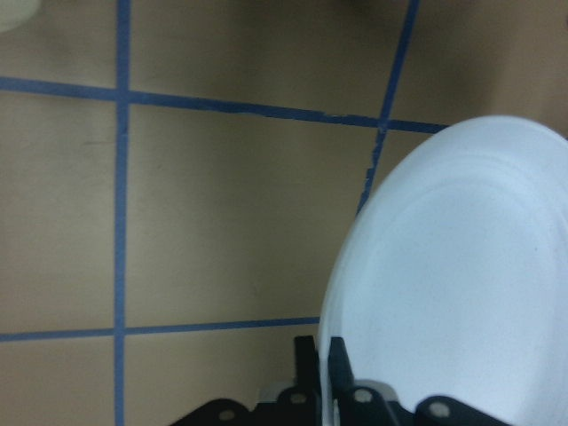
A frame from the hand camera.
Prompt: From the viewpoint of this shot, is the spot at <469, 194> under 330 mm away?
A. No
B. Yes
Response: B.

Prompt: From the viewpoint of this shot, is the spot at <477, 251> under 300 mm away?
A. No
B. Yes
Response: B.

Prompt: From the viewpoint of this shot, is the spot at <422, 295> under 110 mm away?
A. Yes
B. No
Response: B.

Prompt: From the viewpoint of this shot, is the spot at <335, 195> under 200 mm away?
A. No
B. Yes
Response: A.

Prompt: From the viewpoint of this shot, is the spot at <295, 113> under 200 mm away?
A. No
B. Yes
Response: A.

Prompt: From the viewpoint of this shot, is the spot at <181, 298> under 850 mm away?
A. No
B. Yes
Response: B.

